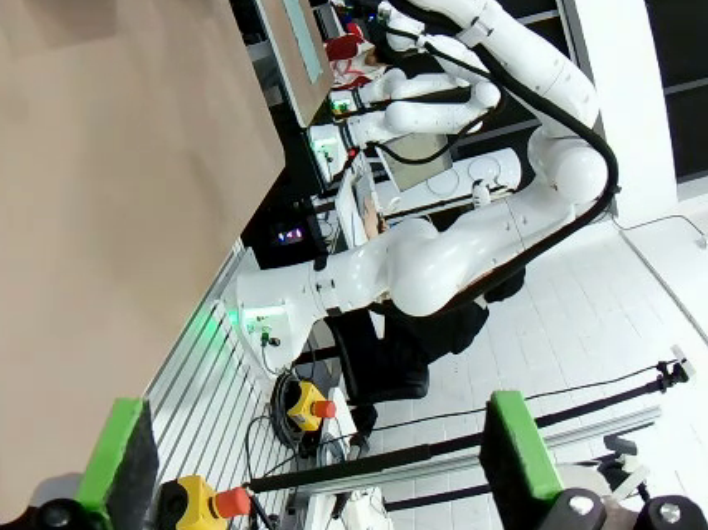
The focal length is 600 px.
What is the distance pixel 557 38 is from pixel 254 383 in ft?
11.958

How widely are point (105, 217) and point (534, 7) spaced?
13.047 feet

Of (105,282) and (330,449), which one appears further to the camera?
(330,449)

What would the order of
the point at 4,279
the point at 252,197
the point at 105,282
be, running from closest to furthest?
1. the point at 4,279
2. the point at 105,282
3. the point at 252,197

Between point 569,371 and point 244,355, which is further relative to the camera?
point 569,371

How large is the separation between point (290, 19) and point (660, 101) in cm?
271.8

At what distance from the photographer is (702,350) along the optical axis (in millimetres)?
2489

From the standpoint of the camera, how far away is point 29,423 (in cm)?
35.2

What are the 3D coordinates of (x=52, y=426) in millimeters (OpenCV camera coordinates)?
(-209, 115, 373)

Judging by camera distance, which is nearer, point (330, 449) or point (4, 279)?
point (4, 279)

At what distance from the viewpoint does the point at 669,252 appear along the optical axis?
3.295 meters

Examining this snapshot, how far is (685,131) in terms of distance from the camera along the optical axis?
3689 millimetres

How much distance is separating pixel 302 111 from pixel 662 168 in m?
2.914

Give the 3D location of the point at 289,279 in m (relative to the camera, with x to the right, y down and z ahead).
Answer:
(-0.117, 0.026, 1.087)

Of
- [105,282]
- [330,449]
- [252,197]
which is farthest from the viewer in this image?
[330,449]

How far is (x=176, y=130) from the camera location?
2.336 feet

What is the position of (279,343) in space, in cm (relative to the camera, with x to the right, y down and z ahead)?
(-13.8, 14.7, 110.9)

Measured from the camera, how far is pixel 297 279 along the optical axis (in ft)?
3.553

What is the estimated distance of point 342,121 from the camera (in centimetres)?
207.7

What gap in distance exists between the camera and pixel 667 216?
3.635 m

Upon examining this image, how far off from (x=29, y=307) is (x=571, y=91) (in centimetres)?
79.7

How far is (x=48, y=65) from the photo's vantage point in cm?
46.5

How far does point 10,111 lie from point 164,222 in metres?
0.244
